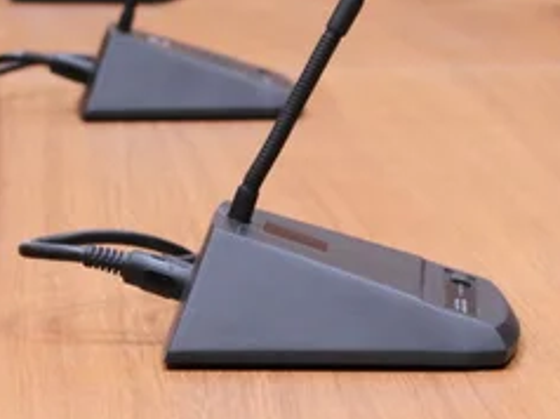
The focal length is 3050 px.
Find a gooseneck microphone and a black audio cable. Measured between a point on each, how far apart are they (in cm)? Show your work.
Gooseneck microphone: at (342, 271), depth ≈ 129.2 cm
Black audio cable: at (128, 264), depth ≈ 132.9 cm
Difference across the image ≈ 9.2 cm
Depth difference = 132.9 - 129.2 = 3.7 cm
Total distance = √(difference across the image² + depth difference²) = √(9.2² + 3.7²) = 9.9 cm
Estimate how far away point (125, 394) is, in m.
1.237
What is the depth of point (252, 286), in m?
1.289
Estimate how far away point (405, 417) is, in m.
1.218
